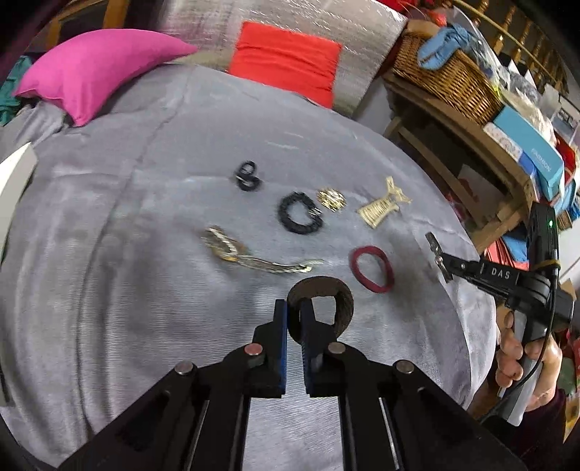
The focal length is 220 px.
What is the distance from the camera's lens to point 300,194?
0.27 metres

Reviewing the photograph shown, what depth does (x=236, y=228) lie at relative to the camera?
0.22 metres

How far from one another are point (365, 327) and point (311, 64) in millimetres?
854

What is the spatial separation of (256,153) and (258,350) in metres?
0.30

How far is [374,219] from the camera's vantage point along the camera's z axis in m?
0.28

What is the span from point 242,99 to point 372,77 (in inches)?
26.60

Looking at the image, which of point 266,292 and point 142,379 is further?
point 266,292

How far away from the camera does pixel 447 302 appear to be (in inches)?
9.90

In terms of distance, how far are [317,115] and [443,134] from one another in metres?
0.74

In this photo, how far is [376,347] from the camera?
185mm

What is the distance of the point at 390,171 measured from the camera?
45.3cm

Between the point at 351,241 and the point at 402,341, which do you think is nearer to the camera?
the point at 402,341

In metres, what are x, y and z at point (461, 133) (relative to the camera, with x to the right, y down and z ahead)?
(0.521, -0.351, 0.455)

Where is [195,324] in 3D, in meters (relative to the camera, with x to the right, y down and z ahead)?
(-0.071, 0.057, 0.152)

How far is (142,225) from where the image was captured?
7.35 inches

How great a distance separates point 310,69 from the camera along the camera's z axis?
0.61 meters

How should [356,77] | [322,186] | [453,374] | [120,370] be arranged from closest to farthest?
[120,370] → [453,374] → [322,186] → [356,77]

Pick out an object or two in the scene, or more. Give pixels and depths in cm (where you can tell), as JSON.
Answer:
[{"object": "red cushion", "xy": [286, 62], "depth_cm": 57.9}, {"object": "metal watch", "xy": [249, 259], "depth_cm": 20.2}, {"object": "black scrunchie", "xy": [301, 213], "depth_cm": 25.6}, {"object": "maroon hair tie", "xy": [372, 269]}, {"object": "gold brooch", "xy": [331, 199], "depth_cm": 28.1}, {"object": "brown hair band", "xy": [339, 294]}]
